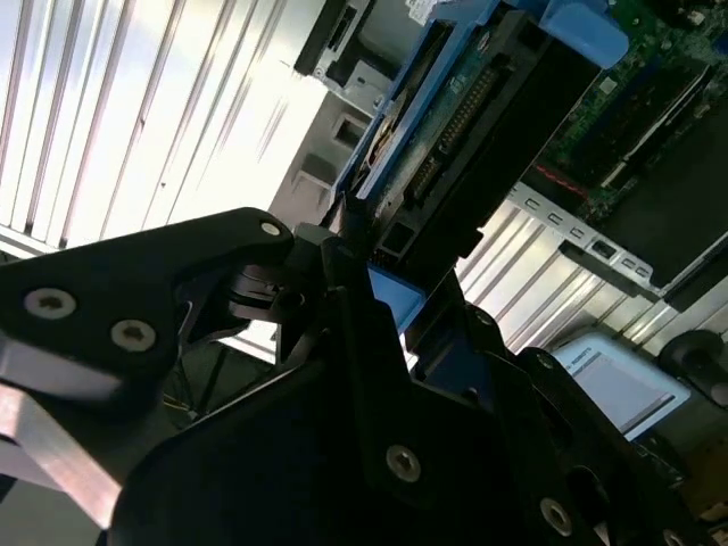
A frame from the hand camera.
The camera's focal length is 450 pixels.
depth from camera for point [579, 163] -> 0.445 m.
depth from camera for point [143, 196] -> 0.508 m.
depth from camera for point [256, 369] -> 1.665 m.
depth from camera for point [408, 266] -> 0.126 m.
